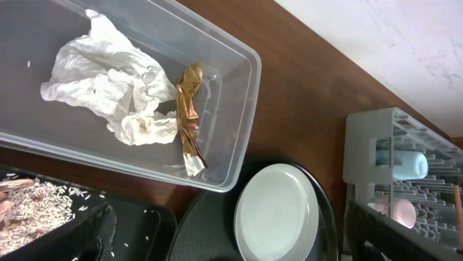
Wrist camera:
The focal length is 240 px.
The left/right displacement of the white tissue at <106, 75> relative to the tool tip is 14.0 cm left.
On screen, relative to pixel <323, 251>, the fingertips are higher.
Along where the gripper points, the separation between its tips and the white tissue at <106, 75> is 19.2 cm.
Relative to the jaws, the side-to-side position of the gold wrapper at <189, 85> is 6.0 cm left.
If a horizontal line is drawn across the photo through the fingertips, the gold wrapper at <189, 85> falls above it.
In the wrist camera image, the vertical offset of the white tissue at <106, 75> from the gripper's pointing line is 1.3 cm up.
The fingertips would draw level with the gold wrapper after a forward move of 25.2 cm.
